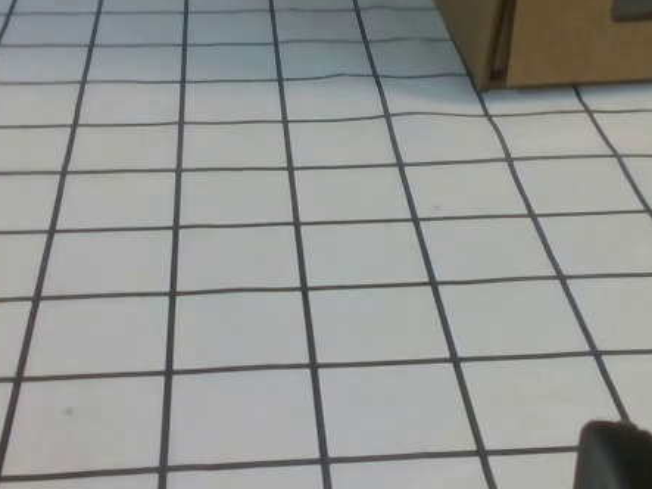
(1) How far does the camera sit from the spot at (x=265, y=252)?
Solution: The spot at (x=265, y=252) is at a depth of 33.8 cm.
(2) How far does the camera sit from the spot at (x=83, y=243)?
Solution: The spot at (x=83, y=243) is at a depth of 33.8 cm.
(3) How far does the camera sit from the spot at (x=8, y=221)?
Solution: The spot at (x=8, y=221) is at a depth of 34.6 cm.
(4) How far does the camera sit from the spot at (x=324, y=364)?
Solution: The spot at (x=324, y=364) is at a depth of 29.4 cm.
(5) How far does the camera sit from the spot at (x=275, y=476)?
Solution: The spot at (x=275, y=476) is at a depth of 25.7 cm.
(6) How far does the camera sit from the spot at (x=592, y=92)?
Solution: The spot at (x=592, y=92) is at a depth of 44.1 cm.
